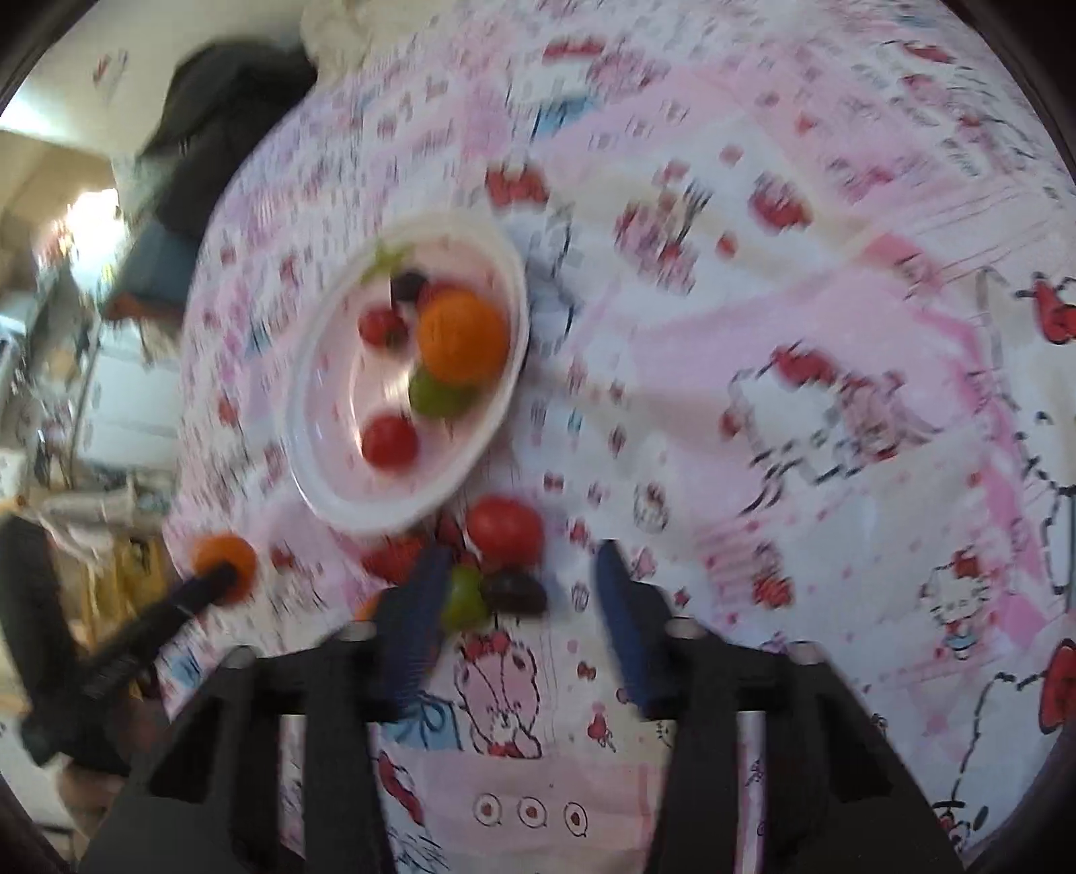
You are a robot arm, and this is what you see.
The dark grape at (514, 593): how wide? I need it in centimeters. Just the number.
2.7

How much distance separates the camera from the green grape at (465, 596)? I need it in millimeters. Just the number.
170

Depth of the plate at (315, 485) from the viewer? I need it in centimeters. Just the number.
24.3

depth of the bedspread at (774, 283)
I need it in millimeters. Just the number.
134

